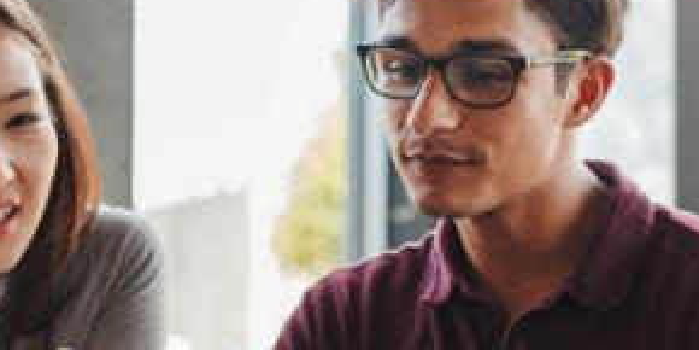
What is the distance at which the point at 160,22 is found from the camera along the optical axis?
139 inches

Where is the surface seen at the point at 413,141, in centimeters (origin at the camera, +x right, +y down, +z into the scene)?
(7, -4, 202)

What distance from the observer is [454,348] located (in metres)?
2.03

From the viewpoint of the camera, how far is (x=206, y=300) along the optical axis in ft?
11.8

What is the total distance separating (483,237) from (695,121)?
84 cm

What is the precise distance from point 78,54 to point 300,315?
1.20 m

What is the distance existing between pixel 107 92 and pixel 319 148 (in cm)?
66

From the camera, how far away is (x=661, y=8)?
9.53 feet

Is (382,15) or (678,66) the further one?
(678,66)

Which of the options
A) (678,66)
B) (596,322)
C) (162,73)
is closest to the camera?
(596,322)

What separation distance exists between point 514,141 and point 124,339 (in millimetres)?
586

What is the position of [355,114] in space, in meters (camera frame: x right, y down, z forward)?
(0.01, -0.13, 3.74)

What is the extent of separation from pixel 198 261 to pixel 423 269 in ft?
5.02

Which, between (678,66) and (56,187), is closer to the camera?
(56,187)

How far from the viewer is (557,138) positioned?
208 centimetres

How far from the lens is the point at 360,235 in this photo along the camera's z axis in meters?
3.73

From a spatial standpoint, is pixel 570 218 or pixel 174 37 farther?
pixel 174 37

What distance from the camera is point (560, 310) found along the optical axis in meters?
1.97

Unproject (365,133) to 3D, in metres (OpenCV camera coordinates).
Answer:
(0.03, -0.09, 3.73)

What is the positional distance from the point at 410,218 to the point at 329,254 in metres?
0.23

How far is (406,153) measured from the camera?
204 cm

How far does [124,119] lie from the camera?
10.5ft

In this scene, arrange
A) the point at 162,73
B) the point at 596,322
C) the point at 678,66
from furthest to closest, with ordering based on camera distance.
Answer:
1. the point at 162,73
2. the point at 678,66
3. the point at 596,322
